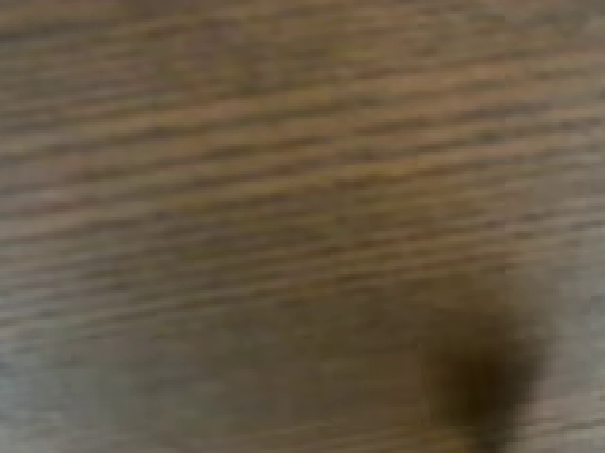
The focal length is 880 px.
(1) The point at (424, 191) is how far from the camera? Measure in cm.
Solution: 9.6 cm
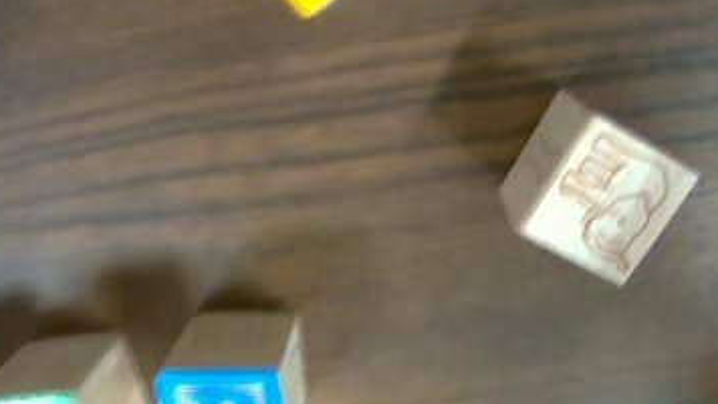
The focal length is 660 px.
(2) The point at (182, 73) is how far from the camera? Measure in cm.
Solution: 17.0 cm
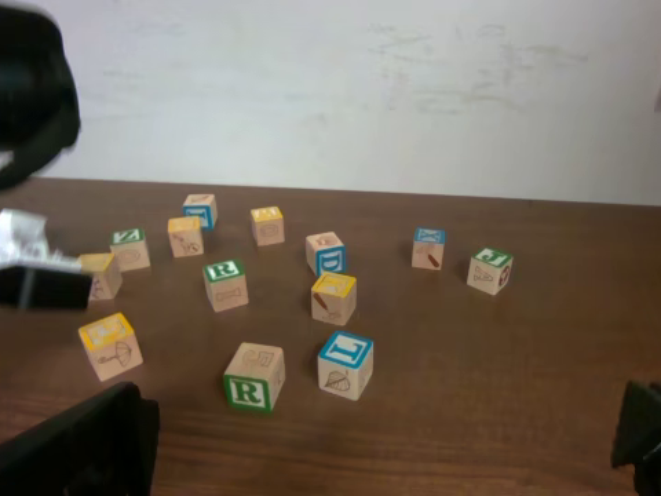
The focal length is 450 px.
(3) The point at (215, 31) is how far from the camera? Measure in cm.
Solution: 54.7 cm
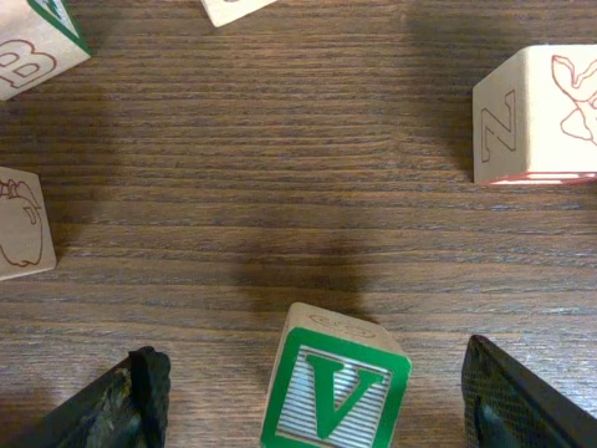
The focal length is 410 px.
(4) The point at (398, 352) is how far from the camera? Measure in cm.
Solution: 9.5 cm
